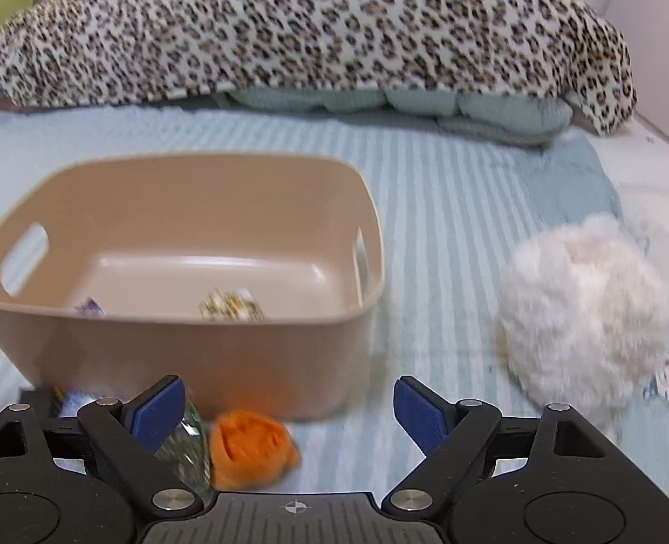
how much further back is the point at x=388, y=262 compared to the point at x=251, y=314
Give it in cm. Leave out the unit.
Answer: 9.9
Quick check: how far is the point at x=136, y=148 from the point at x=388, y=262? Give it in cm. Leave out the unit.
Answer: 44.1
Please tell me the depth of the point at x=395, y=142 as seen from the camera. Give it in cm. Leave out the unit.
Answer: 64.4
What distance separates the point at x=183, y=462 from the camera? Give it in cm. Leave out the unit.
Answer: 21.0
From where this photo was taken, how far away is the point at x=228, y=450? Give it in cm. Leave out the unit.
Answer: 22.3
How far is the point at x=136, y=148 from me, looking through this camera? Give it in cm. Leave out the unit.
Answer: 56.8
Work out how far the point at x=558, y=8 is from the camera's viewpoint. Give it in cm. Leave out the unit.
Answer: 51.6
